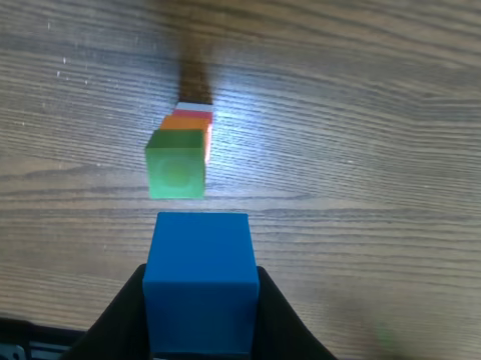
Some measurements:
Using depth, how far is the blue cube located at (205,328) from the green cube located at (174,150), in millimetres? Approximately 87 mm.
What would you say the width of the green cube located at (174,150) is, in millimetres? Approximately 26 mm.
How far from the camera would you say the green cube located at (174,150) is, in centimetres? Approximately 14.7 cm.
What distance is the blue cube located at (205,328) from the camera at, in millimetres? Approximately 77 mm.
